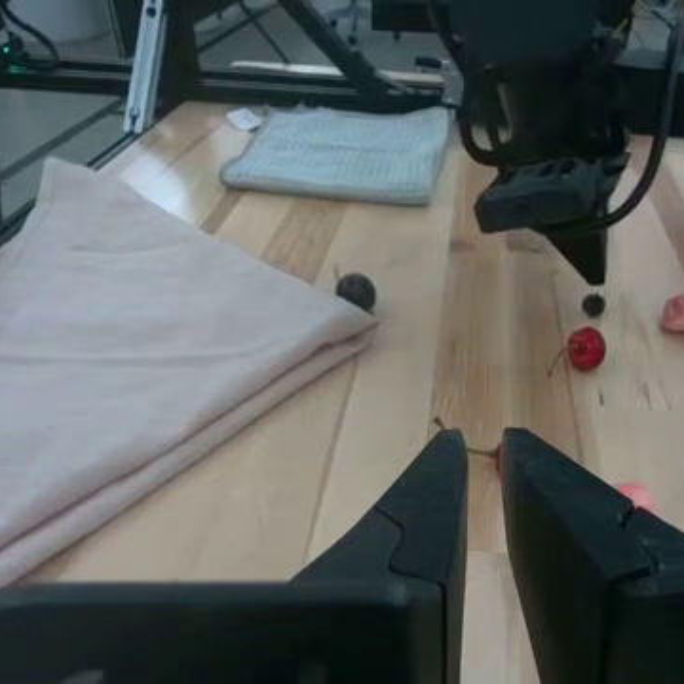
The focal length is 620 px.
If a printed copy of the photo were rotated by 180 degrees once, where would the beige cloth at [132, 339] be, left or right?
(A) left
(B) right
B

Does a rightward nudge carry the red cherry at [584, 344] away from the centre or toward the centre of the image?
(A) away from the centre
(B) toward the centre
A

